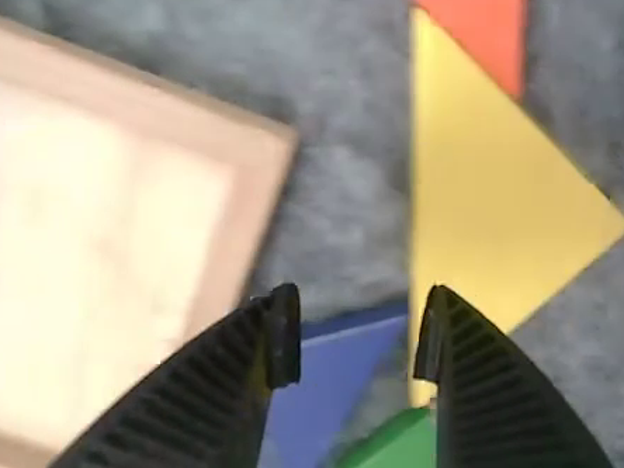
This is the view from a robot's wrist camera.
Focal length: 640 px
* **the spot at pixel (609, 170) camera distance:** 149 millimetres
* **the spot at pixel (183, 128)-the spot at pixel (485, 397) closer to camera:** The spot at pixel (485, 397)
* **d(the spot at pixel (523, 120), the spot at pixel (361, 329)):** 63 millimetres
